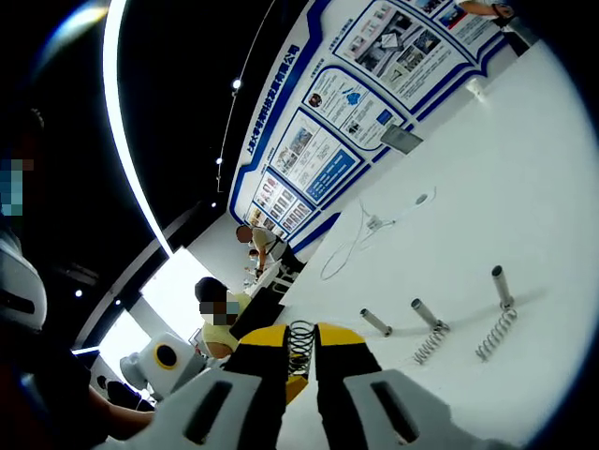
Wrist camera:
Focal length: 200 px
more distant of the spot at (226, 217) / the spot at (467, 187) ... spot at (226, 217)
camera range to the spot at (457, 289) (m) ... 0.182
further back: the spot at (467, 292) or the spot at (329, 117) ... spot at (329, 117)
